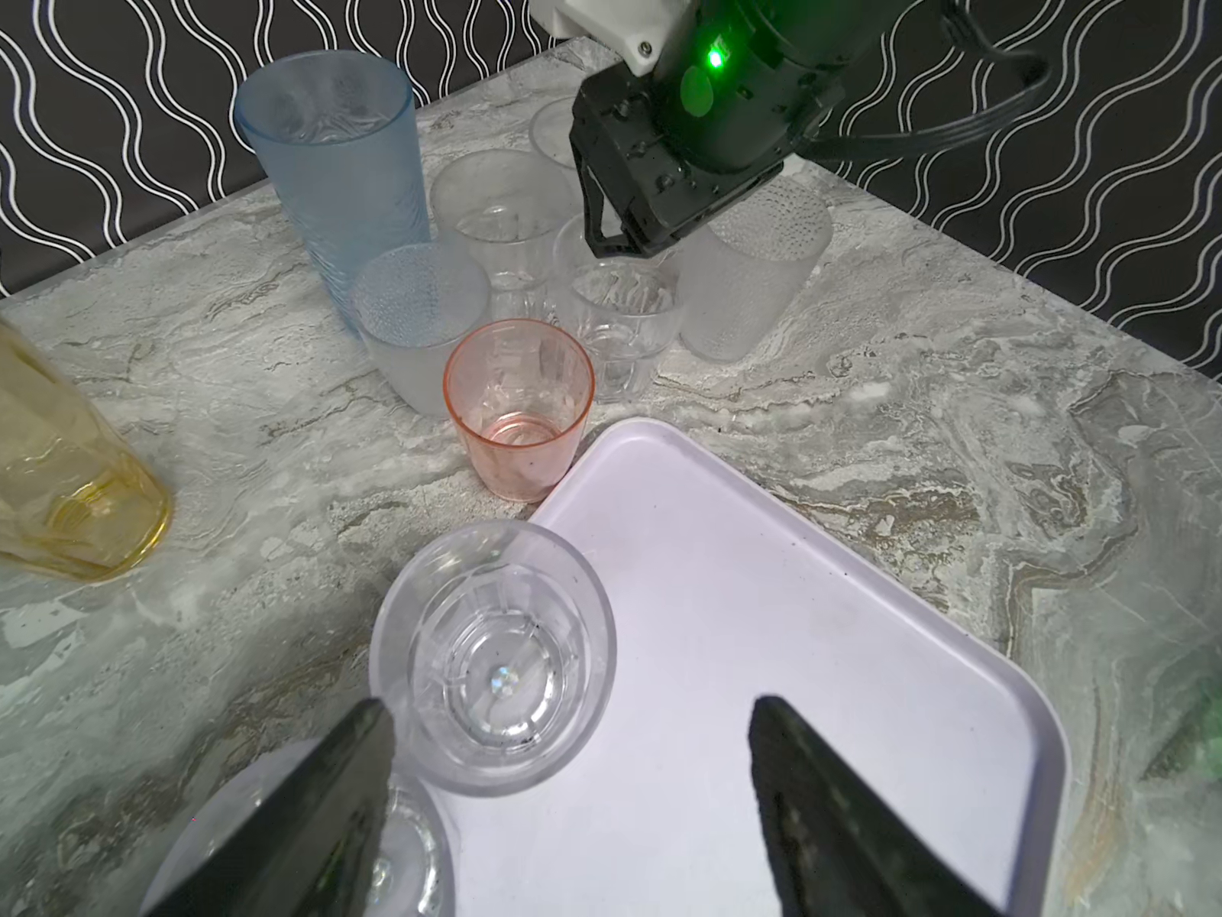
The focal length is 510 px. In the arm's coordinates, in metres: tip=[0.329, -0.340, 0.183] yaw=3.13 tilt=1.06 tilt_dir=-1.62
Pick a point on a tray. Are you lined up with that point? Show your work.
Tray: at (751, 609)
Spot straight below the gripper: (558, 755)
Error right in the image ≈ 0.105 m
Error up in the image ≈ 0.068 m
Image right, in the arm's axes = (cos(yaw), sin(yaw)) = (cos(3.13), sin(3.13)) = (-1.000, 0.012)
Image up, in the arm's axes = (-sin(yaw), cos(yaw)) = (-0.012, -1.000)
Move = error right * image right + error up * image up = 0.105 * (-1.000, 0.012) + 0.068 * (-0.012, -1.000) = (-0.106, -0.067) m
Target = tip + move = (0.329, -0.340) + (-0.106, -0.067) = (0.223, -0.407) m
Length of the move = sqrt((-0.106)^2 + (-0.067)^2) = 0.125 m
Lined up (within 0.02 m)? 0.125 >= 0.02, so no
